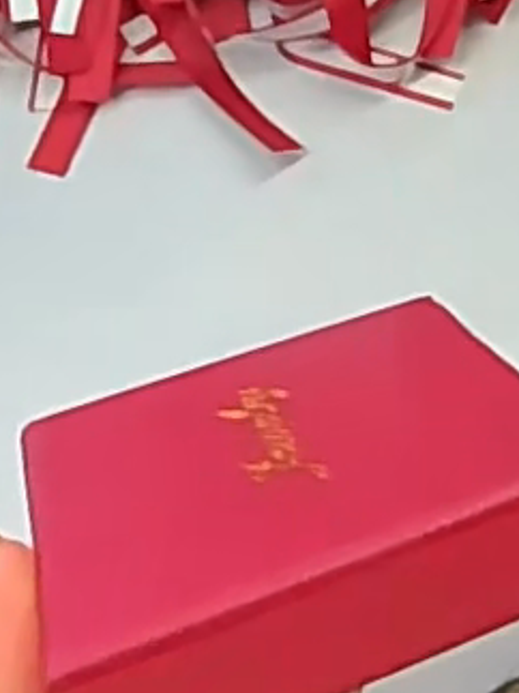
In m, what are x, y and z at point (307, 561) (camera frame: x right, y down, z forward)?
(0.007, 0.032, 0.186)

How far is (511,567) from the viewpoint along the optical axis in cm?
18.7

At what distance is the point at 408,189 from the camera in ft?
1.405

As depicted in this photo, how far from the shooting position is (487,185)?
42.5cm

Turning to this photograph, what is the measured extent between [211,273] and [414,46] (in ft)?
0.370

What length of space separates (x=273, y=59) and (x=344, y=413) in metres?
0.257

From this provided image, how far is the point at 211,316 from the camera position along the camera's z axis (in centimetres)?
43.2

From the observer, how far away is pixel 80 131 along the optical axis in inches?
18.11

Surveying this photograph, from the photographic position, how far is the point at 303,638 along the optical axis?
0.182m

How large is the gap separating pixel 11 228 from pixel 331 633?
30.2 cm

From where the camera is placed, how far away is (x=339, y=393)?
23.2cm

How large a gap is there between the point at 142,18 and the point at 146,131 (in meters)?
0.051

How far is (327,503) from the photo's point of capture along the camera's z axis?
199mm

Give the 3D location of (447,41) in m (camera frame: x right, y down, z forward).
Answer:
(0.068, -0.111, 0.436)

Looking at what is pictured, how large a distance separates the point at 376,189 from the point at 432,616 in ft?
0.861

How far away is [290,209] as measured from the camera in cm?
43.3

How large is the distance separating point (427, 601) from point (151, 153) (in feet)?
0.966

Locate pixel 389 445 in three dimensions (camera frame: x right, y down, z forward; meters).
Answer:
(0.022, 0.017, 0.210)
